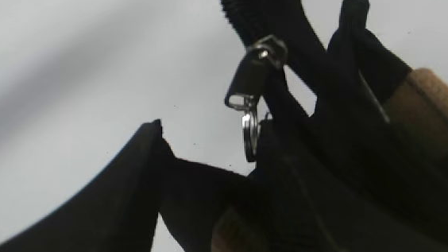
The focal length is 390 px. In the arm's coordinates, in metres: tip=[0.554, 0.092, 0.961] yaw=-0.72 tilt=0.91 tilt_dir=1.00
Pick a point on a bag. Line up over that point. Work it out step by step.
Bag: at (384, 221)
Where the gripper would land: (256, 219)
Offset right in the picture: about 0.038 m
Offset up in the picture: about -0.025 m
Picture right, in the arm's axes = (cos(yaw), sin(yaw)) = (cos(-0.72), sin(-0.72)) = (0.752, -0.659)
Picture up, in the arm's axes = (-sin(yaw), cos(yaw)) = (0.659, 0.752)
Move = offset right * picture right + offset up * picture up = 0.038 * (0.752, -0.659) + (-0.025) * (0.659, 0.752) = (0.012, -0.044) m
New position = tip + move = (0.554, 0.092) + (0.012, -0.044) = (0.566, 0.048) m
Distance to move = sqrt(0.012^2 + (-0.044)^2) = 0.046 m
Lined up before the move (within 0.02 m)? 0.046 >= 0.02, so no
